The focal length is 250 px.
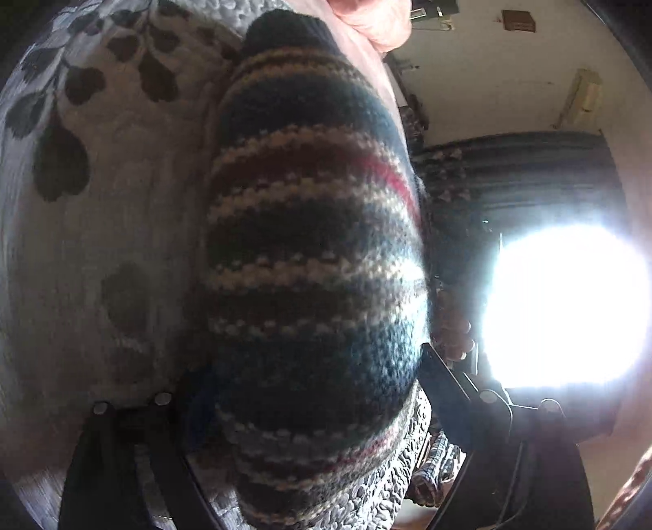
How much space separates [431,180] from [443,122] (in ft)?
2.096

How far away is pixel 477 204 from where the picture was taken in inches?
79.47

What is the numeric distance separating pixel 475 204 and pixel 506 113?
104.5 centimetres

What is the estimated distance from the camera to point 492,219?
1935mm

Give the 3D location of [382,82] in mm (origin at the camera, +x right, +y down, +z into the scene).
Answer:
(144, -505, 490)

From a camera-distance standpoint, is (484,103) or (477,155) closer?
(484,103)

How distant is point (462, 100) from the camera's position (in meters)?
1.572

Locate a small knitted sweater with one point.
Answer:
[309, 261]

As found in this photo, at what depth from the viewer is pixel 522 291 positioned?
1937 millimetres

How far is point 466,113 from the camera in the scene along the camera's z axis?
1711mm

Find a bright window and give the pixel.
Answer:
(562, 306)

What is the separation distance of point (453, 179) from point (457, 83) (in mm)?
993

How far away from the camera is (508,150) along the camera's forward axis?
1759 millimetres

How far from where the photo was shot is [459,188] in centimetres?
210.0

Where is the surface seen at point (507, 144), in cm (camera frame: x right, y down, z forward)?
(181.6, -133.8, 175.3)

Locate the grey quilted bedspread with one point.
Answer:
[102, 228]

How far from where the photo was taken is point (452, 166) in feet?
6.928

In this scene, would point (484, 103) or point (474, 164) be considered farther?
point (474, 164)

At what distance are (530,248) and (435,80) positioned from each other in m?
1.791
